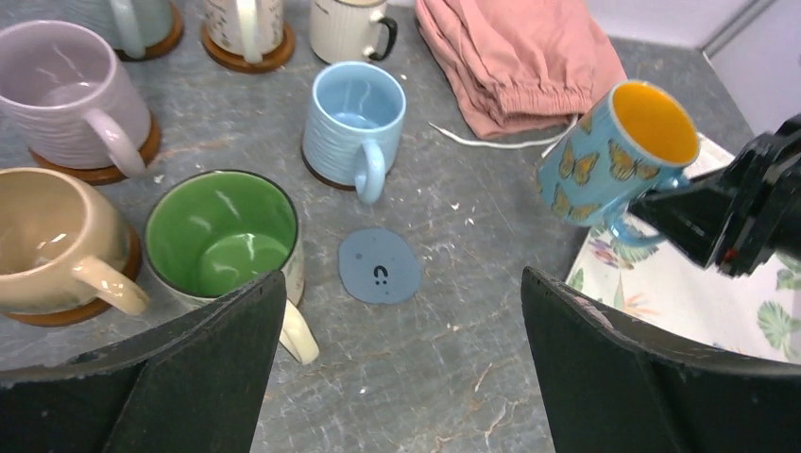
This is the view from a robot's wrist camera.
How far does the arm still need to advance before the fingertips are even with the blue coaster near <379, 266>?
6.1 inches

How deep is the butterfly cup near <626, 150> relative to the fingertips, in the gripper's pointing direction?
6.1 inches

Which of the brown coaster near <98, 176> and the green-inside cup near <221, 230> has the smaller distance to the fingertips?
the green-inside cup

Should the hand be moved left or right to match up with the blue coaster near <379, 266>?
left

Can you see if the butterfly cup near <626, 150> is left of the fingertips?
no

